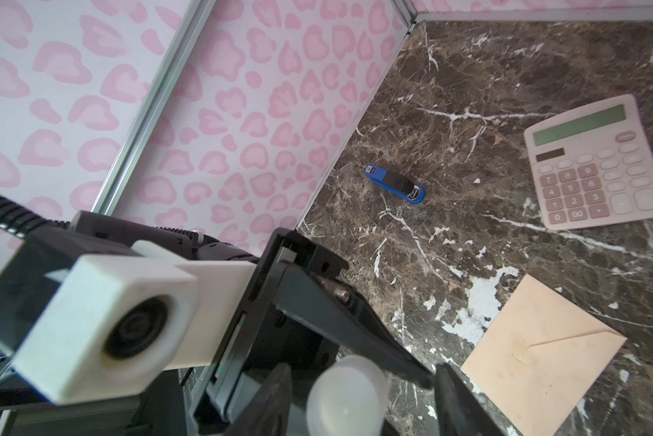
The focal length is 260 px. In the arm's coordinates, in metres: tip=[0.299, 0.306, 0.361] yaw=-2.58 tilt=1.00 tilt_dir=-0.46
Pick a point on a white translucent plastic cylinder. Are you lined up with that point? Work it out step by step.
White translucent plastic cylinder: at (344, 390)
Spot straight below the gripper: (385, 347)
Gap right in the image ≈ -0.004 m
Gap up in the image ≈ -0.010 m
Image right, in the arm's axes = (cos(yaw), sin(yaw)) = (cos(-2.58), sin(-2.58)) = (-0.846, -0.533)
Image up, in the arm's axes = (-sin(yaw), cos(yaw)) = (0.533, -0.846)
Move = gap right × image right + gap up × image up = -0.004 × (-0.846, -0.533) + (-0.010) × (0.533, -0.846) = (-0.002, 0.011) m
Goal = tip + move = (0.299, 0.306) + (-0.002, 0.011) = (0.297, 0.317) m
Distance to move = √((-0.002)² + 0.011²) = 0.011 m
Lined up (within 0.02 m)? 0.011 < 0.02, so yes
